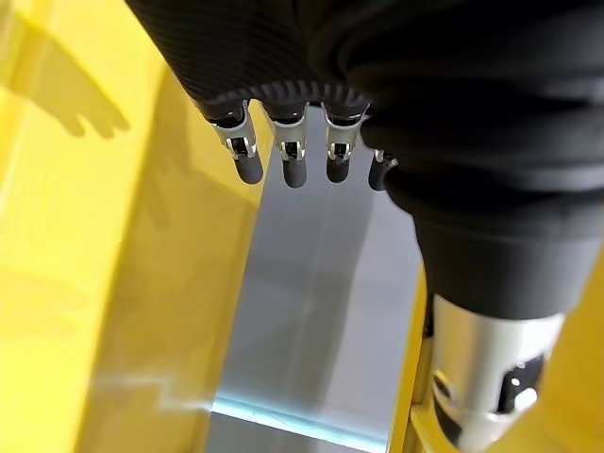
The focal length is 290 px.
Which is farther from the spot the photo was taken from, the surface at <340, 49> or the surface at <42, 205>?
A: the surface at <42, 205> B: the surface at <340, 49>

A

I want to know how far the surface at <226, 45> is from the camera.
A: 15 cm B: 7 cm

B

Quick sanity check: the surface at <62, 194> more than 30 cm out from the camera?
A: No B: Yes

A

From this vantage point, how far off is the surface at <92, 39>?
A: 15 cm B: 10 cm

A

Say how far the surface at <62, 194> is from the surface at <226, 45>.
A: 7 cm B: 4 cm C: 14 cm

C

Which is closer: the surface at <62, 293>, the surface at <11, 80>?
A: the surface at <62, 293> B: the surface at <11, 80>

B

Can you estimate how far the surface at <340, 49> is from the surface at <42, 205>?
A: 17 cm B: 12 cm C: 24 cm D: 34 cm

A

